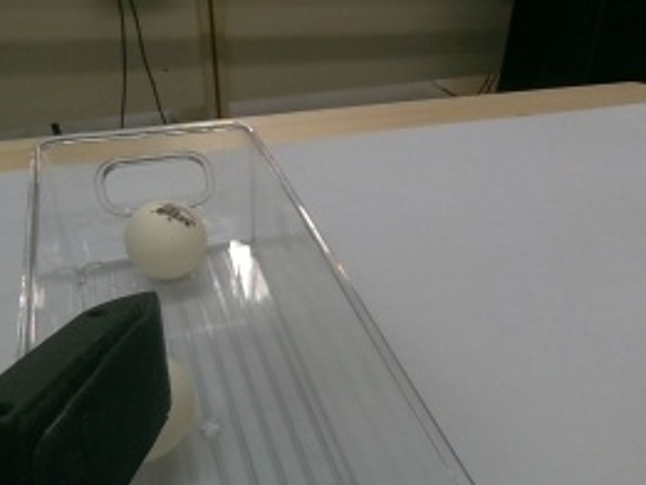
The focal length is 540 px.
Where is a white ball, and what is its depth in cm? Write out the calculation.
Pixel: (164, 236)
Edge pixels: (124, 240), (206, 240)
Size in pixels = 206 - 124 = 82 px
Real size ~ 3.9 cm
Distance from the camera = focal length * real size / size in pixels = 540 * 3.9 / 82 = 25.7 cm
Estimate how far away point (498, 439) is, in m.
0.228
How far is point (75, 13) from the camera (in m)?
1.234
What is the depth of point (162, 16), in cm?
131.0
